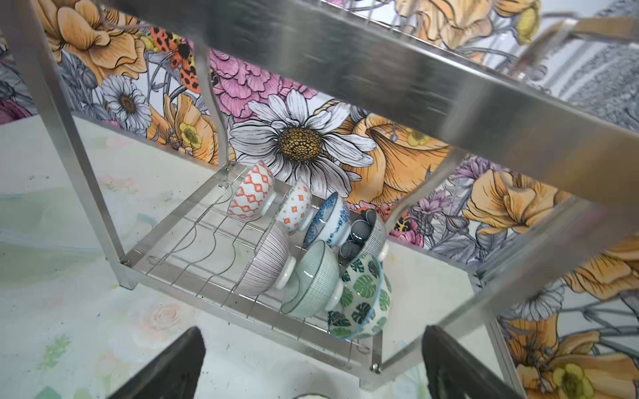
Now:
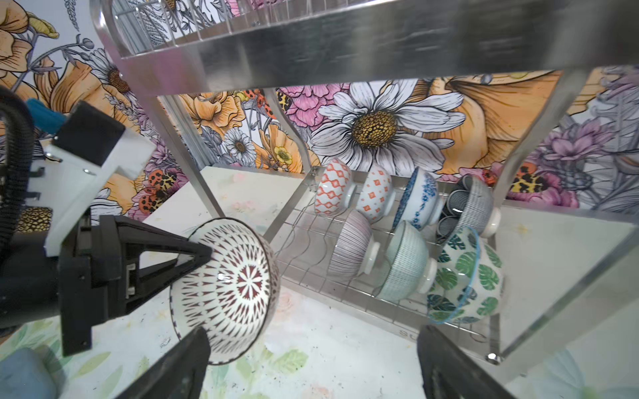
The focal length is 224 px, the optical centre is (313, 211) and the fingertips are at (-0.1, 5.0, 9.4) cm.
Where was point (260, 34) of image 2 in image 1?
out of view
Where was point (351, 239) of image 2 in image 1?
[272, 252]
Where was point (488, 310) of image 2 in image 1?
[379, 327]
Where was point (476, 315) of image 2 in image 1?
[371, 332]
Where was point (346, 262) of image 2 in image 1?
[262, 276]
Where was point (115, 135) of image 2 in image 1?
out of view
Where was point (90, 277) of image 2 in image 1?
out of view
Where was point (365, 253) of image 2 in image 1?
[283, 268]
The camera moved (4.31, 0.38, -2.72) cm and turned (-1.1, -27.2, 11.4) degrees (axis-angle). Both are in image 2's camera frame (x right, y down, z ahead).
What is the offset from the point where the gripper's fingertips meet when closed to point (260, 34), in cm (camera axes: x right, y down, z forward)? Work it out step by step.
In image 1: out of view, so can't triangulate
Depth ~ 12.6 cm
Right of the camera ~ -3.0 cm
Down from the camera ~ -9.3 cm
Offset = (right, down, depth) - fingertips = (-3.0, -9.3, 12.6) - (-0.1, 5.0, 9.4) = (-2.9, -14.3, 3.2) cm
Is that point where the fingertips would close? no
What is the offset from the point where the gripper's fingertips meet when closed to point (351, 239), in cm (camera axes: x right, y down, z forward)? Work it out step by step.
In image 1: (272, 252)
Lens distortion: small
Without the rotation = (272, 252) rotated by (1.1, 27.2, -11.4) degrees = (389, 245)
Disparity in x = 389 - 351 = 38 px
Pixels from centre = 389 - 313 = 76 px
Depth = (focal length * move right - pixels from centre * move ahead) / disparity = (224 * 4.31 - 76 * (-2.72)) / 38 = (965.44 - (-206.72)) / 38 = 1172.16 / 38 = 30.8 cm
Right of the camera ~ 5.3 cm
Down from the camera ~ 3.7 cm
Offset = (right, down, depth) - fingertips = (5.3, 3.7, 30.8) - (-0.1, 5.0, 9.4) = (5.4, -1.3, 21.4) cm
Is that point where the fingertips would close? no
